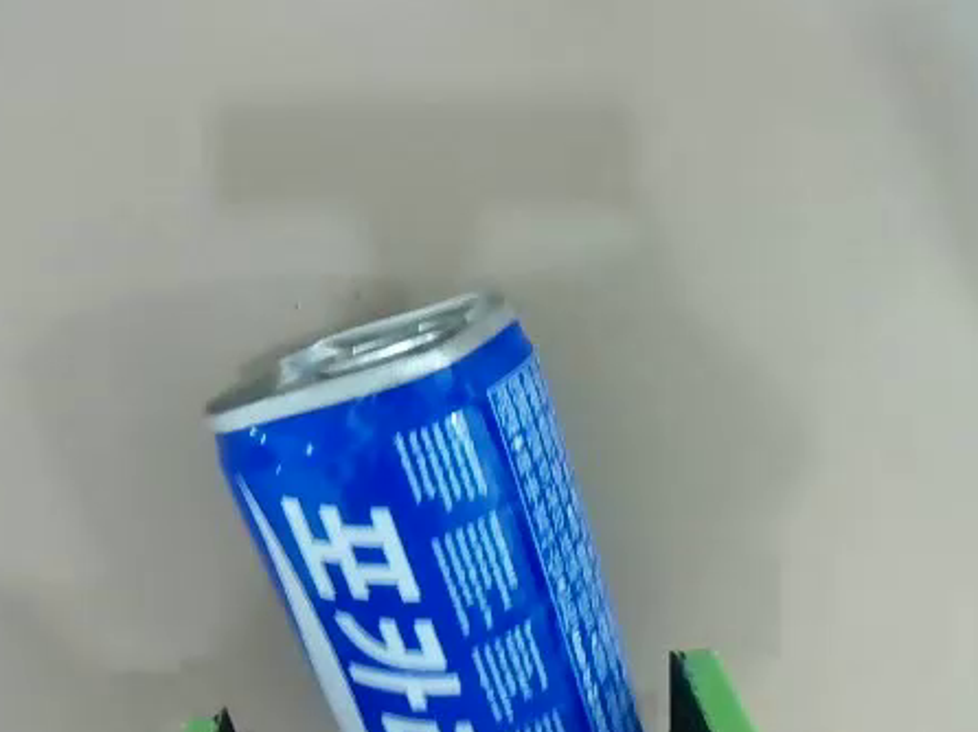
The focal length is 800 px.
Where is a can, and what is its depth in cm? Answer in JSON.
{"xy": [393, 459], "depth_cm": 10.0}
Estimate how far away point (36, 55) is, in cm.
12.3
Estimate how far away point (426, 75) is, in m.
0.133
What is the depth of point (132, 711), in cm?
16.1
